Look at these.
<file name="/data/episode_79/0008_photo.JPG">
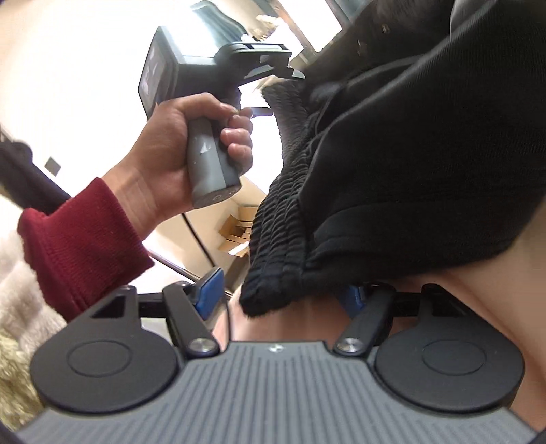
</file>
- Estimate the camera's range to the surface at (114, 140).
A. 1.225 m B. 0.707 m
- A. 1.225 m
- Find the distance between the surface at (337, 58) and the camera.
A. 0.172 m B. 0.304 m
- B. 0.304 m
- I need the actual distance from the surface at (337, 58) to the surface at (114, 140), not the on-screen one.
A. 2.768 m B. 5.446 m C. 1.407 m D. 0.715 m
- C. 1.407 m
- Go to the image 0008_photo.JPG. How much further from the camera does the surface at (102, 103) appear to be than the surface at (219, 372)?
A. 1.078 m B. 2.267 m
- A. 1.078 m
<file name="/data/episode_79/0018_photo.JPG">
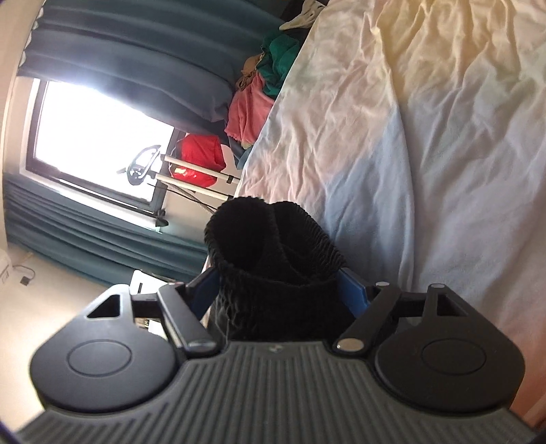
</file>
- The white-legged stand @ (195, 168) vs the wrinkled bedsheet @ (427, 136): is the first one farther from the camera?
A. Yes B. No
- A. Yes
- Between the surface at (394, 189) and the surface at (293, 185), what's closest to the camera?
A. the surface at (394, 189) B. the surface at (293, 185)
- A. the surface at (394, 189)
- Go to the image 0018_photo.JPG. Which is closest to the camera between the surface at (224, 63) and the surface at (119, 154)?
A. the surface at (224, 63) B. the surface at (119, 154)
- A. the surface at (224, 63)
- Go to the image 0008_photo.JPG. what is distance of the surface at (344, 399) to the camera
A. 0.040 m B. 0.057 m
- A. 0.040 m
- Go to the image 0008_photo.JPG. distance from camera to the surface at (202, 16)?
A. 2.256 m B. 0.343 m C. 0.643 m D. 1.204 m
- D. 1.204 m
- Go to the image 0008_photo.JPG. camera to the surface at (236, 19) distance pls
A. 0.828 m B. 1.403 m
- B. 1.403 m
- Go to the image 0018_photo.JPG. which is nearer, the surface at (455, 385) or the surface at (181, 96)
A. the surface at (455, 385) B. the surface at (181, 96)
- A. the surface at (455, 385)
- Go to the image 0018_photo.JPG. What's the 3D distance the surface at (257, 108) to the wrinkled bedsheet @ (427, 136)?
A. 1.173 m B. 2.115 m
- A. 1.173 m
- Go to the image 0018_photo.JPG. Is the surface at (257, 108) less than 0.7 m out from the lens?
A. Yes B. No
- B. No
